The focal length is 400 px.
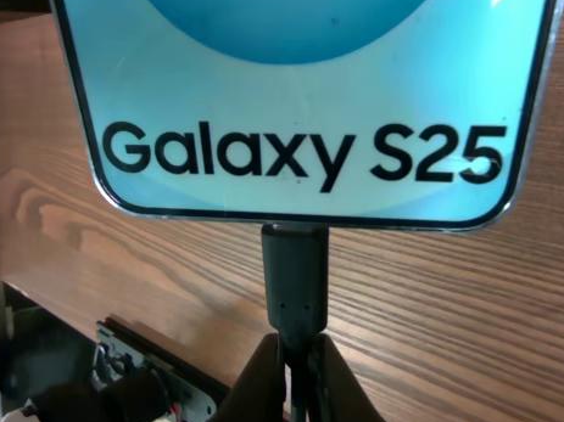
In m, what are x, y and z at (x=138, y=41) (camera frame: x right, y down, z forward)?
(-0.022, -0.026, 0.061)

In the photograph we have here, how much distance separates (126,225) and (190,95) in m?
0.488

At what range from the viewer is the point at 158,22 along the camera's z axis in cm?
6.0

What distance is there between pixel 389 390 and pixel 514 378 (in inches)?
3.88

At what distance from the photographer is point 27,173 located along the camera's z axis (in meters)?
0.663

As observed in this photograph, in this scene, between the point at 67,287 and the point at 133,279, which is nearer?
the point at 133,279

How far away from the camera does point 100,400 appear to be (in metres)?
0.418

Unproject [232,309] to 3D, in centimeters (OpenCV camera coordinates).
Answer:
(-5.2, 10.4, 41.9)

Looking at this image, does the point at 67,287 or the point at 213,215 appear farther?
the point at 67,287

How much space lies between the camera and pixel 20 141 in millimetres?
660

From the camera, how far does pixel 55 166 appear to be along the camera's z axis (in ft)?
1.974

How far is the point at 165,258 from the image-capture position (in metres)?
0.475

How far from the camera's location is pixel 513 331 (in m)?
0.259

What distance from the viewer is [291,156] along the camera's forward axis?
64mm

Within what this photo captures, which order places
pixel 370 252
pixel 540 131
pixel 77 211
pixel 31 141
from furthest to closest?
pixel 31 141
pixel 77 211
pixel 370 252
pixel 540 131

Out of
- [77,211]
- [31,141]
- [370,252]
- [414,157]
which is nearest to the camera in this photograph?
[414,157]

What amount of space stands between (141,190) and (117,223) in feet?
1.612

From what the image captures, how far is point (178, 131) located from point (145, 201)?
0.049 ft

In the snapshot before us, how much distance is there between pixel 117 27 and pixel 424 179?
5.3cm

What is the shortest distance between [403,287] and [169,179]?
266 mm

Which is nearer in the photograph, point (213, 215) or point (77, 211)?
point (213, 215)

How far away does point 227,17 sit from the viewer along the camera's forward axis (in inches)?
2.29

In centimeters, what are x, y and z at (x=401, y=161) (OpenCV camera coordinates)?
(1.9, -0.8, 6.1)
